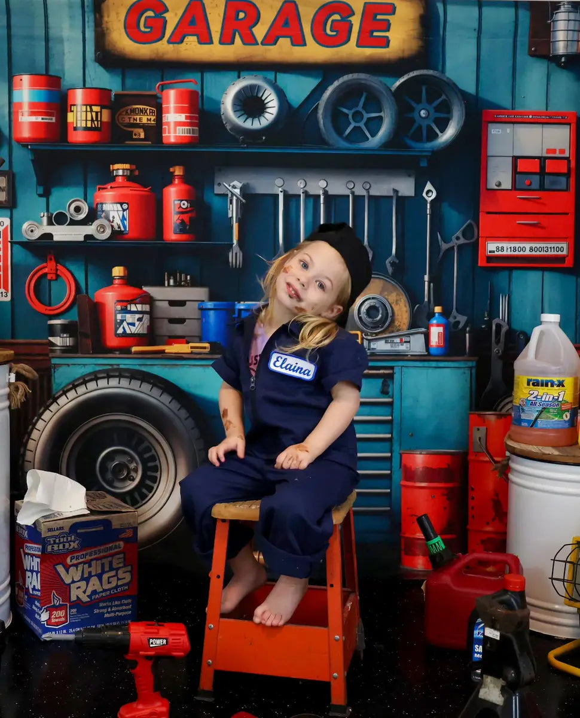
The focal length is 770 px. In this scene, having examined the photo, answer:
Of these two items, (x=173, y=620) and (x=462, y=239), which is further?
(x=462, y=239)

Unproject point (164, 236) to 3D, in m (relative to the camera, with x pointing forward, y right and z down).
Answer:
(2.77, -0.45, -0.44)

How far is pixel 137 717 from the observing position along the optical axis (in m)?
1.70

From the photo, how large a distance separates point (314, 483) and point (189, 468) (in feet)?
3.36

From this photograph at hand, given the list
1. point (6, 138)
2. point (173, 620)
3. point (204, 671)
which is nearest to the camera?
point (204, 671)

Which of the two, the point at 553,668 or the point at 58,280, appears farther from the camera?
the point at 58,280

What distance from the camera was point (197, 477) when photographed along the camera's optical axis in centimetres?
195

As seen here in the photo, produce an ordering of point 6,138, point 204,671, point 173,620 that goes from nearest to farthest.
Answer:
point 204,671
point 173,620
point 6,138

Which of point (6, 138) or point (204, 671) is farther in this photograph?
point (6, 138)

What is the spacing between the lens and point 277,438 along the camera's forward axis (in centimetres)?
201

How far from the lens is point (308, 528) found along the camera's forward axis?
174 cm

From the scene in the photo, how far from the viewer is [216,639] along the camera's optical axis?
6.12 ft

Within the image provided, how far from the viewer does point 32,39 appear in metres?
2.72

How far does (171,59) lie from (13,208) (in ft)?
2.55

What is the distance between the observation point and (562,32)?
2701mm

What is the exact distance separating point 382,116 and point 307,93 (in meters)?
0.28

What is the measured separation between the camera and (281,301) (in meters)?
2.04

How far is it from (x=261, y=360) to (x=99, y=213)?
3.60 feet

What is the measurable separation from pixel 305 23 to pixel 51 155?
102cm

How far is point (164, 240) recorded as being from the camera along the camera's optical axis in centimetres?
277

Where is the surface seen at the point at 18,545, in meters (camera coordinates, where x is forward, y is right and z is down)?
(2.39, -0.84, 0.58)

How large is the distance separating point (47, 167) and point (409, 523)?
1819 millimetres

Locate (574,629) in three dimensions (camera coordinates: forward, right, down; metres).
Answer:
(2.24, 0.83, 0.79)
